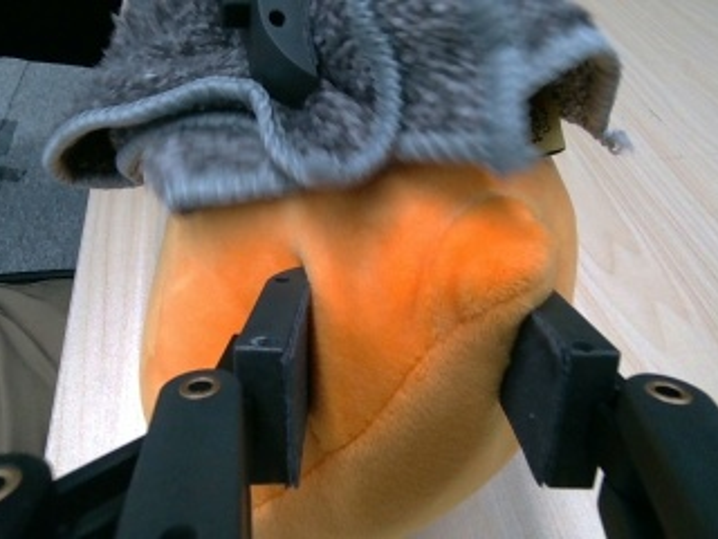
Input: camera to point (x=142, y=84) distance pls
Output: 10.8 centimetres
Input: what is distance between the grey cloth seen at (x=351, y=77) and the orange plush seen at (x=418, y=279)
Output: 4.1 centimetres
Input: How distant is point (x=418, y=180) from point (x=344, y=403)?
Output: 4.1 centimetres
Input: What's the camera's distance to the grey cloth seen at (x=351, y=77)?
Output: 9.2 centimetres
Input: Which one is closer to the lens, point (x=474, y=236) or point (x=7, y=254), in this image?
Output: Point (x=474, y=236)
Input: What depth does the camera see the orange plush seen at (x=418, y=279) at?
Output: 8.3 centimetres
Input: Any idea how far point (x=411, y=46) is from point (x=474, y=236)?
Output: 3.9 centimetres
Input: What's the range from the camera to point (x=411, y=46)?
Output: 9.1 centimetres
